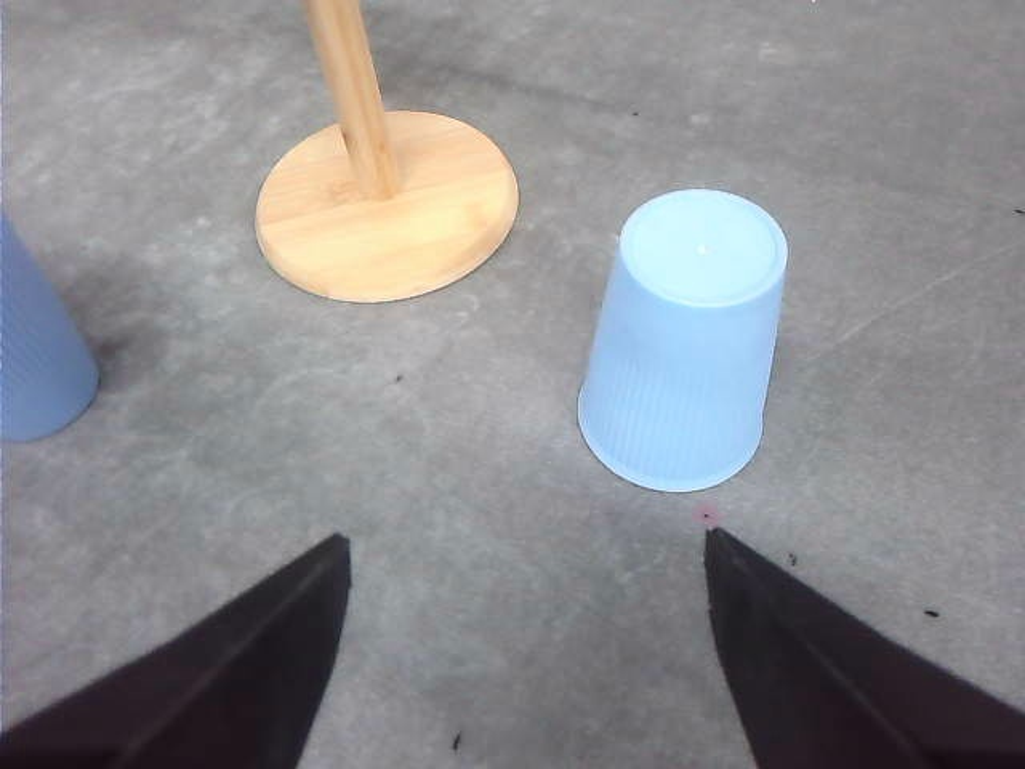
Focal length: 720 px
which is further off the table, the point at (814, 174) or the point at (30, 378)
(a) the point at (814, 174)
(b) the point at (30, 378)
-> b
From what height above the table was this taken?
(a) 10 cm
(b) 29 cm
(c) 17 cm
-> b
